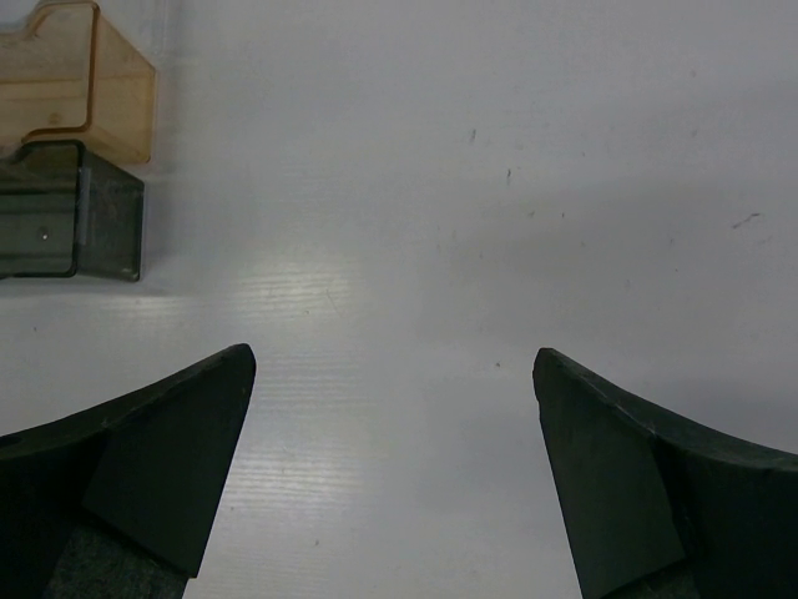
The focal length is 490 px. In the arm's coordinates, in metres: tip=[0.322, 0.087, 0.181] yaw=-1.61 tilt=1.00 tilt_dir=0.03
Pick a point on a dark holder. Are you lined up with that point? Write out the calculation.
Dark holder: pixel (92, 236)
Where the gripper would land if it went straight down: (432, 357)
Error right in the picture ≈ -0.196 m
Error up in the picture ≈ 0.069 m
Picture right, in the arm's axes = (cos(yaw), sin(yaw)) = (cos(-1.61), sin(-1.61)) = (-0.039, -0.999)
Picture up, in the arm's axes = (-sin(yaw), cos(yaw)) = (0.999, -0.039)
Move = error right × picture right + error up × picture up = -0.196 × (-0.039, -0.999) + 0.069 × (0.999, -0.039) = (0.077, 0.193) m
Goal = tip + move = (0.322, 0.087) + (0.077, 0.193) = (0.399, 0.280) m
Distance to move = √(0.077² + 0.193²) = 0.208 m
Lined up (within 0.02 m)? 0.208 ≥ 0.02, so no
